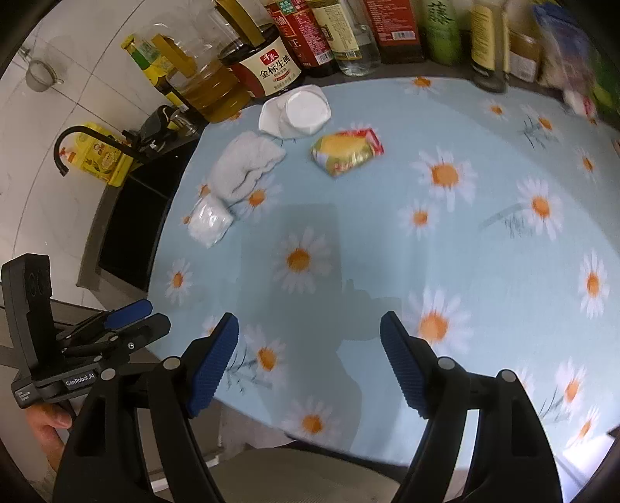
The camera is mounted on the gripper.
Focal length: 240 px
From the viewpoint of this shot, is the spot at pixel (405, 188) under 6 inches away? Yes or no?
no
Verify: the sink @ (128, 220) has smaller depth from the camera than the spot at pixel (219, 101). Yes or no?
no
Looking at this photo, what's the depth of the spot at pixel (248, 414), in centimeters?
20.0 centimeters
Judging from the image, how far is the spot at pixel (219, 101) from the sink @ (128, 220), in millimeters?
500 millimeters
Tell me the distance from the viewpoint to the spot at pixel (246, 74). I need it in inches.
10.4 inches
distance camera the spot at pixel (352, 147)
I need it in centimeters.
21.0 centimeters
